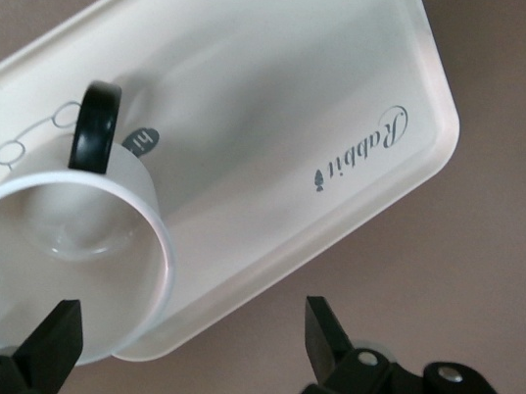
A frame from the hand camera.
[request] The tray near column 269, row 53: how do the jaws need to move on all three axes to get there?
[1] left: 4.2 centimetres, then down: 12.4 centimetres, then forward: 8.7 centimetres
[2] right: 4.2 centimetres, then down: 12.4 centimetres, then forward: 8.7 centimetres
[3] right: 4.2 centimetres, then up: 12.4 centimetres, then forward: 8.7 centimetres
[4] left: 4.2 centimetres, then up: 12.4 centimetres, then forward: 8.7 centimetres
[reply] 3
[request] The cup: how do the jaws need to move on all three axes to get there?
[1] left: 8.3 centimetres, then up: 1.1 centimetres, then forward: 8.2 centimetres
[2] right: 8.3 centimetres, then up: 1.1 centimetres, then forward: 8.2 centimetres
[reply] 1
